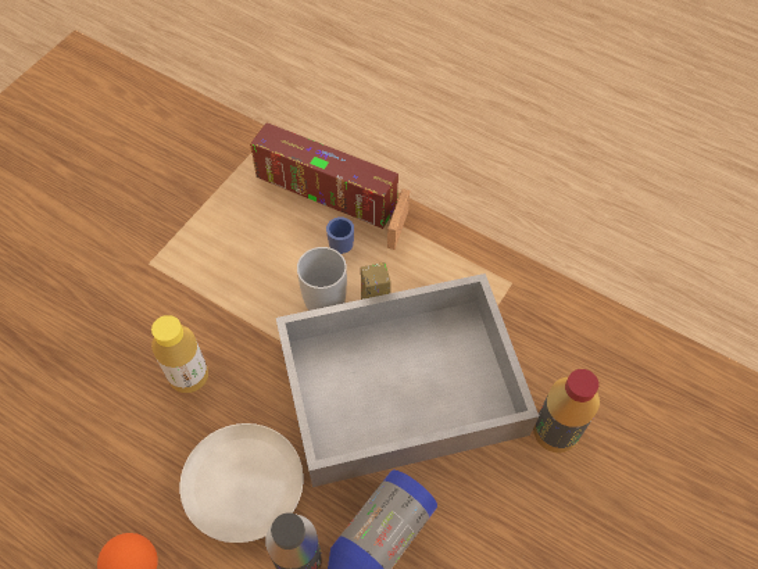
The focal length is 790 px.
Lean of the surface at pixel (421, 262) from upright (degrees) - 90°
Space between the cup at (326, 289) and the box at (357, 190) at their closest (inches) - 4 in
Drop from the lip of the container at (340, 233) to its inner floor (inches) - 1 in
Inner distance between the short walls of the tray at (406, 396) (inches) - 9 in
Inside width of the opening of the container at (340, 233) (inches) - 1 in
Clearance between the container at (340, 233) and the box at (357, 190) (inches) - 1 in
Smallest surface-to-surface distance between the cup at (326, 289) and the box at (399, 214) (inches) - 3 in
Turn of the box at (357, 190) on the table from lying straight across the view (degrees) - 26°
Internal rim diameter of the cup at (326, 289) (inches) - 2 in
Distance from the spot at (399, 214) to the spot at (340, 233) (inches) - 3 in
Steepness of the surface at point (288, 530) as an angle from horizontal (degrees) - 0°
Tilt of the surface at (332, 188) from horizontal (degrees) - 90°
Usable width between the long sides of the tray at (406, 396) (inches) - 7 in
